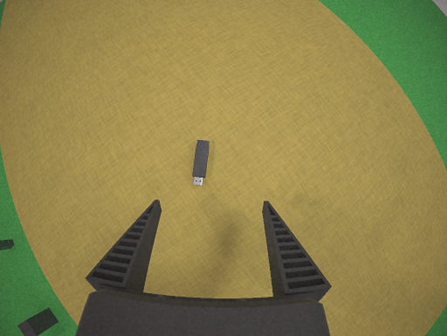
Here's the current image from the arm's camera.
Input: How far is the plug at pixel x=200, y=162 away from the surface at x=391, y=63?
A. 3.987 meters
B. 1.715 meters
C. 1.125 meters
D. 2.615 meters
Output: B. 1.715 meters
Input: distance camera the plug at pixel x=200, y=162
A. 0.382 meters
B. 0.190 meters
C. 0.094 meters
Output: B. 0.190 meters
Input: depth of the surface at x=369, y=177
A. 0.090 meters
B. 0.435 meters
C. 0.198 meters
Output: C. 0.198 meters
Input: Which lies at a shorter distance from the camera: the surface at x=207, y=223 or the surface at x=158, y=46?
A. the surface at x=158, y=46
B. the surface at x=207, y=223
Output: B. the surface at x=207, y=223
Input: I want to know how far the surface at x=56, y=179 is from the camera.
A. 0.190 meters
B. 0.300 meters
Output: A. 0.190 meters
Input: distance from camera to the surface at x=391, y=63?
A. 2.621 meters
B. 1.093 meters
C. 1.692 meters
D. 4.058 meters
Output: B. 1.093 meters
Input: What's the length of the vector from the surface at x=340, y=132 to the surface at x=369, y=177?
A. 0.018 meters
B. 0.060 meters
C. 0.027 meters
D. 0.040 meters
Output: B. 0.060 meters
